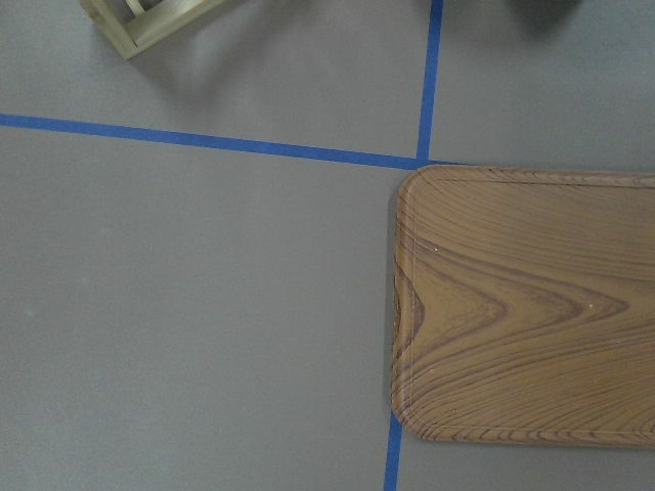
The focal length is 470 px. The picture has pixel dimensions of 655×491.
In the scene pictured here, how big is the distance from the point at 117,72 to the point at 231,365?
0.863 feet

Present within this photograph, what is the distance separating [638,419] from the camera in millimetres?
362

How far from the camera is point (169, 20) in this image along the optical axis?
1.270 feet

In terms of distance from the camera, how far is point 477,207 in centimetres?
37.6

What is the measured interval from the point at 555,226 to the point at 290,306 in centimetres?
21.9

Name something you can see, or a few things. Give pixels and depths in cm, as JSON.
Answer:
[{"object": "wooden board", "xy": [523, 306], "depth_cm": 37.0}]

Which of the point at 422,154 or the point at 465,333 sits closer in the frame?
the point at 465,333

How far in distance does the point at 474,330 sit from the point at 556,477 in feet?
0.444

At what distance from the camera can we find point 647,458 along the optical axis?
375 mm

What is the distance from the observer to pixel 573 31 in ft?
1.318

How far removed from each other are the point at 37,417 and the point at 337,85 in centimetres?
36.4

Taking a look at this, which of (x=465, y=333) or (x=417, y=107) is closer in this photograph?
(x=465, y=333)

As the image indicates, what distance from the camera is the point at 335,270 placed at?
1.269ft

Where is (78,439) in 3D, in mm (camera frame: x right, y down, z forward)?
(-198, 153, 377)

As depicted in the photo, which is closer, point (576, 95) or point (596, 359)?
point (596, 359)

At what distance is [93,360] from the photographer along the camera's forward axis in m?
0.382

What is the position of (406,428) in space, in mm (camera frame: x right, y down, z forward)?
(61, 139, 366)

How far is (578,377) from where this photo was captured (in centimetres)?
36.5
